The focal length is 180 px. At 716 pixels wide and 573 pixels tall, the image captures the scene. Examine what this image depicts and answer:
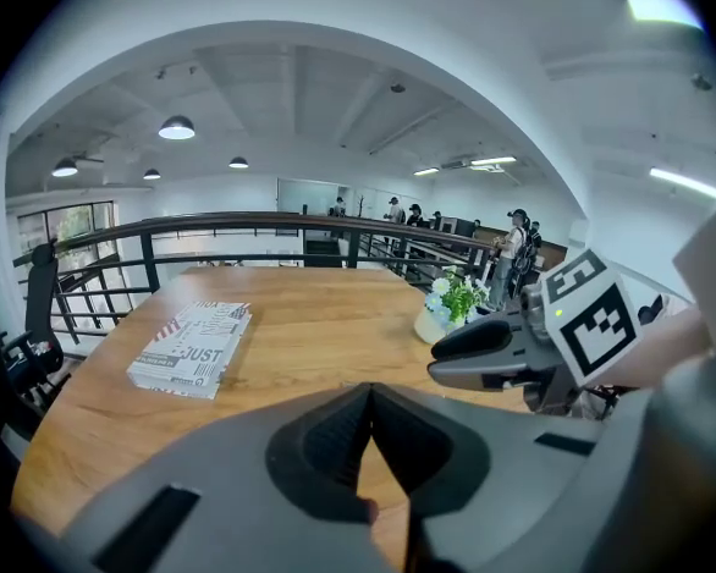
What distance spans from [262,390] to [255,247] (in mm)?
5615

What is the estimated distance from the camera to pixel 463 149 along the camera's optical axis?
3.539m

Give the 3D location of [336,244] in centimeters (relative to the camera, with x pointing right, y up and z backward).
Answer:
(-66.0, 127.8, -556.0)

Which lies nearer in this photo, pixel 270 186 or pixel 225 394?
pixel 225 394

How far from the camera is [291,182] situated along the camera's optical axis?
5.060m

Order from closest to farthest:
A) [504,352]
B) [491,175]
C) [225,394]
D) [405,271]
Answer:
1. [504,352]
2. [225,394]
3. [405,271]
4. [491,175]

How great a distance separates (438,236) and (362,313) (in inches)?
40.64

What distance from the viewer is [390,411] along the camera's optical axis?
83 millimetres

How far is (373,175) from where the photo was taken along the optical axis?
5.284 meters

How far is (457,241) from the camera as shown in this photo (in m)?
1.310

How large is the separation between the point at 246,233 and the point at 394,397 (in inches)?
246.98

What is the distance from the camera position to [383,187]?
17.740 ft

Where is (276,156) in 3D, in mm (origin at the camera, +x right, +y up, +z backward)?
(-2322, 3675, -4397)

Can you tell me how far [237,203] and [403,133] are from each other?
498.6 centimetres

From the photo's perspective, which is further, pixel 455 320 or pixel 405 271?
pixel 405 271

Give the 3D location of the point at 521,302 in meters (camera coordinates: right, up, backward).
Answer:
(0.161, -0.015, -0.145)

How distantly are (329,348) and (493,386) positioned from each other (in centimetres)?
29.9

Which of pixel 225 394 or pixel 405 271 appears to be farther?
pixel 405 271

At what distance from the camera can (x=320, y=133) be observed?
415.2cm

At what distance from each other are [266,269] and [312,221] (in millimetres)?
371

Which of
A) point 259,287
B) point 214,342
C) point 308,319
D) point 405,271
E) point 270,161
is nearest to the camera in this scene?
point 214,342

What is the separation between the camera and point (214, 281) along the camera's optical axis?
585mm

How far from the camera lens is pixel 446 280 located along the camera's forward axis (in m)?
0.340
